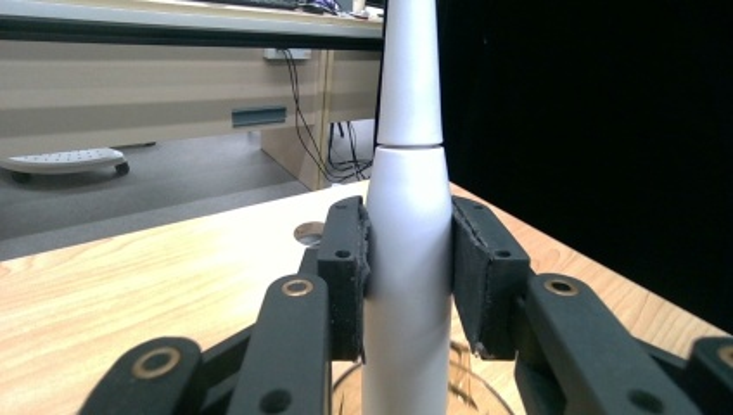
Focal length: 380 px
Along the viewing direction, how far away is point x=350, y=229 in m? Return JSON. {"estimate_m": 0.087}
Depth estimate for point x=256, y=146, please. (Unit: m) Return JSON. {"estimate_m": 2.014}
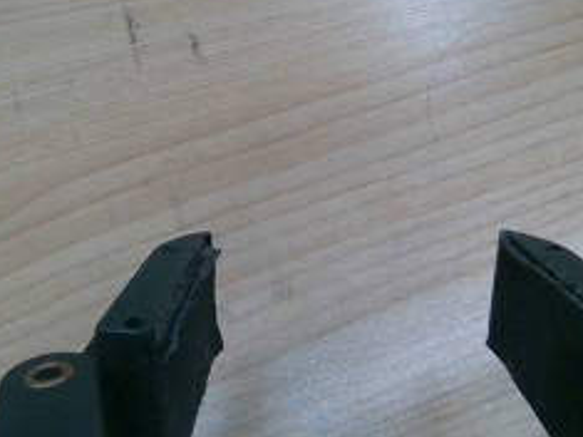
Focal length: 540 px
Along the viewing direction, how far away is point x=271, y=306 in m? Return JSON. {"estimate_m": 0.143}
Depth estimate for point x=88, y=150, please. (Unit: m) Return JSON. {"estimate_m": 0.174}
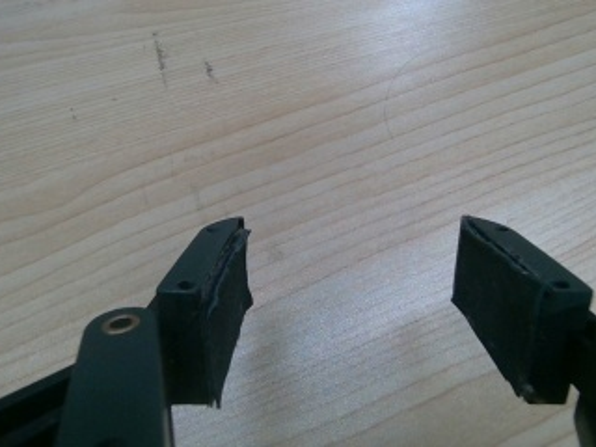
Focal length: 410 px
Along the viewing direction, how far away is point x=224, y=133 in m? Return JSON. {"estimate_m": 0.174}
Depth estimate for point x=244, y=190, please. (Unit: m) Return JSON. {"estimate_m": 0.160}
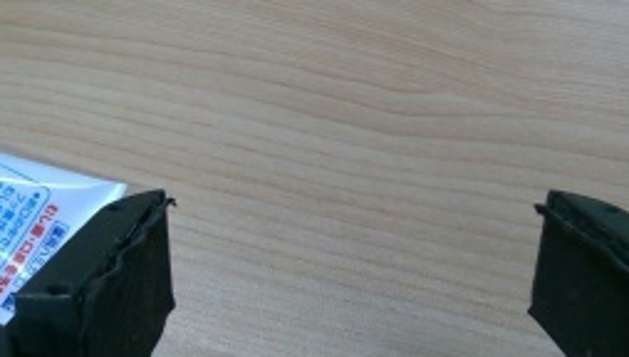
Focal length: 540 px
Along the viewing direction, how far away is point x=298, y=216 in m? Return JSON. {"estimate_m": 0.154}
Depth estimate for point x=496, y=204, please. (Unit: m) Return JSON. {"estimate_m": 0.158}
